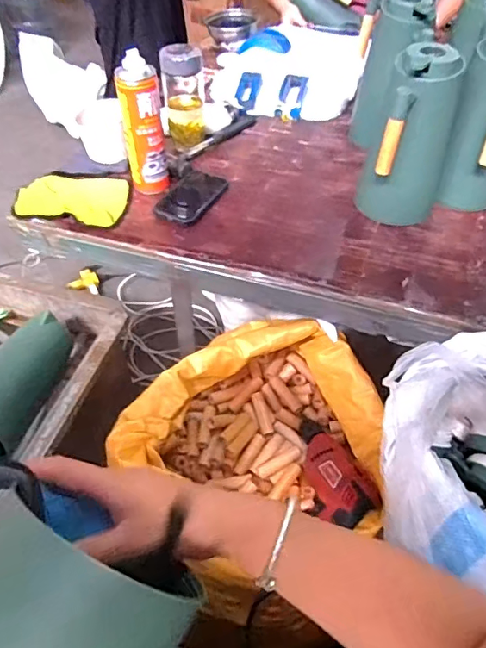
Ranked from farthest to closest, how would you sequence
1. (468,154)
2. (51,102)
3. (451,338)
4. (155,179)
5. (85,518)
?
(51,102) → (155,179) → (468,154) → (451,338) → (85,518)

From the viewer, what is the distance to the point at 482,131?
0.763 m

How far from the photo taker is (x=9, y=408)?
2.538ft

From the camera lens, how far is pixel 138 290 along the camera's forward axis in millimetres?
1671

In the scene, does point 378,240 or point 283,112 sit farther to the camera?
point 283,112

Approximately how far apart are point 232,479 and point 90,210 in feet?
1.714

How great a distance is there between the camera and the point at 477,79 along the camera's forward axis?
74.6 centimetres

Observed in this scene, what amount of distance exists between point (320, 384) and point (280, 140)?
0.526 m

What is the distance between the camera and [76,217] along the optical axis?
823 mm

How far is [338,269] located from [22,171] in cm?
193.2

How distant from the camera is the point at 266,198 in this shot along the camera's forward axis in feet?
2.921

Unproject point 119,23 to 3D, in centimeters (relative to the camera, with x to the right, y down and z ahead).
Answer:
(-36.8, -89.3, 146.9)

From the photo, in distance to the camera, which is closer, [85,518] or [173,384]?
[85,518]

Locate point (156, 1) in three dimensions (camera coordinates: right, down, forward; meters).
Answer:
(-0.260, -0.968, 1.482)

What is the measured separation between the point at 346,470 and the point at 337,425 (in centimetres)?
13.0

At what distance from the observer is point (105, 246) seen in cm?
81.3

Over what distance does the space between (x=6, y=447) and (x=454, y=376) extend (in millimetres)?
660

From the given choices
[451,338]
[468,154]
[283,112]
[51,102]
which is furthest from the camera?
[51,102]

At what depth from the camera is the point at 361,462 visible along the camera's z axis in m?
0.814

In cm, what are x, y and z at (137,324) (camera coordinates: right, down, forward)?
(-33.9, 0.1, 158.6)

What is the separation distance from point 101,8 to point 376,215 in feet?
3.829

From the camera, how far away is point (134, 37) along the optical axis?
1494 mm
